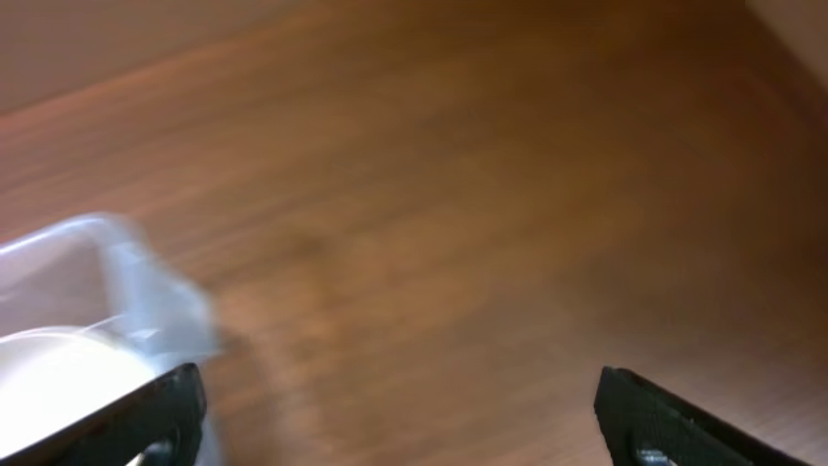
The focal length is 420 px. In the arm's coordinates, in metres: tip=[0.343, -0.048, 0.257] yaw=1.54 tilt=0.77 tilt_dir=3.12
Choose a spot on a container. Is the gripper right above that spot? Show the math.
Container: pixel (87, 284)
Spot straight below the gripper: (413, 380)
Offset right in the image ≈ -0.243 m
Offset up in the image ≈ 0.066 m
Image right, in the arm's axes = (cos(yaw), sin(yaw)) = (cos(1.54), sin(1.54)) = (0.031, 1.000)
Image up, in the arm's axes = (-sin(yaw), cos(yaw)) = (-1.000, 0.031)
Move = offset right × image right + offset up × image up = -0.243 × (0.031, 1.000) + 0.066 × (-1.000, 0.031) = (-0.074, -0.241) m
Target = tip + move = (0.343, -0.048) + (-0.074, -0.241) = (0.269, -0.289) m
Length of the move = √((-0.074)² + (-0.241)²) = 0.252 m
Lined up (within 0.02 m)? 0.252 ≥ 0.02, so no
